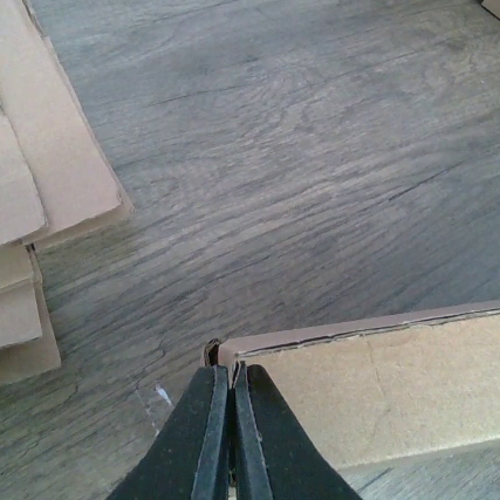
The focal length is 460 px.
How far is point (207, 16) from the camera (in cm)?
38.8
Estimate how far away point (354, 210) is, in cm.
29.7
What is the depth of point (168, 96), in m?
0.333
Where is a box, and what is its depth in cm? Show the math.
Location: (385, 391)
Opposite edges: (406, 316), (426, 457)
Size in the image = sqrt((426 - 406)^2 + (457 - 316)^2) = 142 px
Real size ≈ 3.2 cm
Depth = focal length * real size / size in the image = 460 * 3.2 / 142 = 10.4 cm
